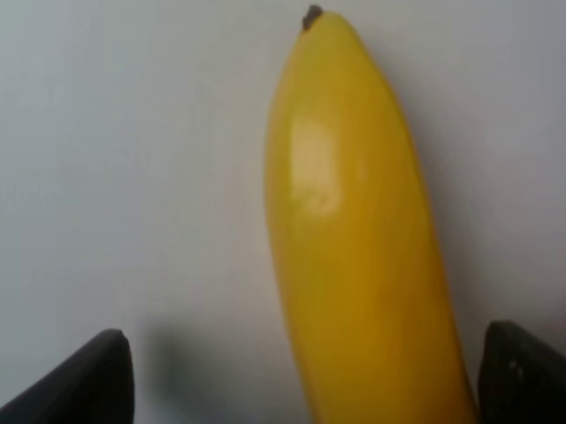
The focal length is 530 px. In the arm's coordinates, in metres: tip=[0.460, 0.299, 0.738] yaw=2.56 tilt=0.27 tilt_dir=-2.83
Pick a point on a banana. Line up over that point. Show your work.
Banana: at (358, 262)
Spot straight below the gripper: (303, 345)
Error right in the image ≈ 0.007 m
Error up in the image ≈ 0.025 m
Image right, in the arm's axes = (cos(yaw), sin(yaw)) = (cos(2.56), sin(2.56)) = (-0.836, 0.549)
Image up, in the arm's axes = (-sin(yaw), cos(yaw)) = (-0.549, -0.836)
Move = error right × image right + error up × image up = 0.007 × (-0.836, 0.549) + 0.025 × (-0.549, -0.836) = (-0.020, -0.017) m
Target = tip + move = (0.460, 0.299) + (-0.020, -0.017) = (0.440, 0.282) m
Length of the move = √((-0.020)² + (-0.017)²) = 0.026 m
Lined up before the move (within 0.02 m)? 0.026 ≥ 0.02, so no
